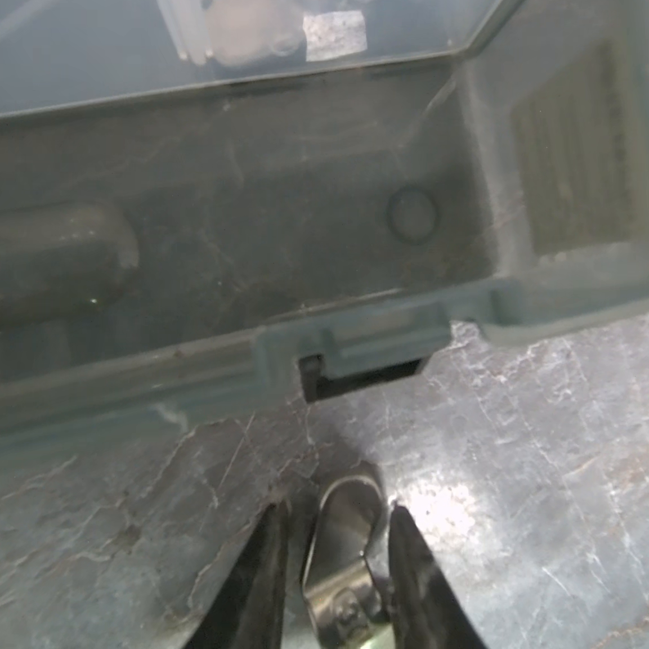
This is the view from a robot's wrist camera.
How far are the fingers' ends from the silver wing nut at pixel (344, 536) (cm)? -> The gap between the jaw tips and the silver wing nut at pixel (344, 536) is about 0.7cm.
